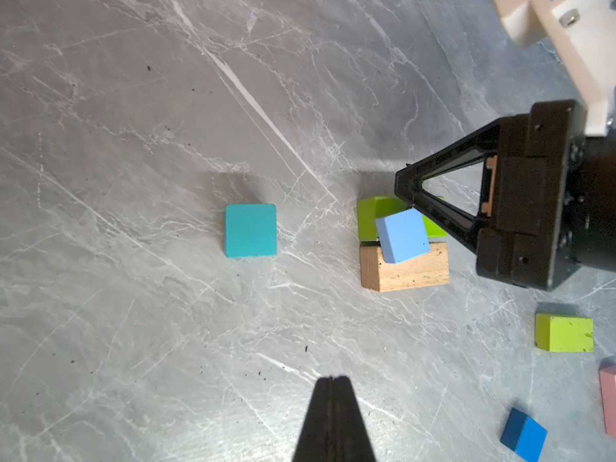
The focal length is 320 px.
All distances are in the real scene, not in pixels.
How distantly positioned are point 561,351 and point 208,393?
0.997 ft

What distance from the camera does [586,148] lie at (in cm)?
12.3

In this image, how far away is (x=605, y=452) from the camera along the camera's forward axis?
0.318 meters

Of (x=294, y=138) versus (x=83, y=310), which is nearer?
(x=83, y=310)

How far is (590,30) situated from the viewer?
128mm

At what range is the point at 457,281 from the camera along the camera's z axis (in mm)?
275

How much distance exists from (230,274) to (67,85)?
144 mm

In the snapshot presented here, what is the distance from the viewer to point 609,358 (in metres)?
0.326

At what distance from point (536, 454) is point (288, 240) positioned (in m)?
0.274

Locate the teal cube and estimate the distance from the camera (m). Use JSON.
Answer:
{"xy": [250, 231], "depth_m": 0.198}

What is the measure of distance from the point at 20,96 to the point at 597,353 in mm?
519

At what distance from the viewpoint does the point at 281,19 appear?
0.790ft

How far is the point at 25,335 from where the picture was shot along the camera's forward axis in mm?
193

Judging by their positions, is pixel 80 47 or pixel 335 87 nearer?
pixel 80 47

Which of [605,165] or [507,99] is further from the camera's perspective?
[507,99]

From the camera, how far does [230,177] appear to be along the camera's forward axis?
0.226 m

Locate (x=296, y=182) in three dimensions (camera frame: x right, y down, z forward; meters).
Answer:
(-0.008, -0.034, 0.238)

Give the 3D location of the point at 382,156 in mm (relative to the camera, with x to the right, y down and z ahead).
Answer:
(62, -58, 260)
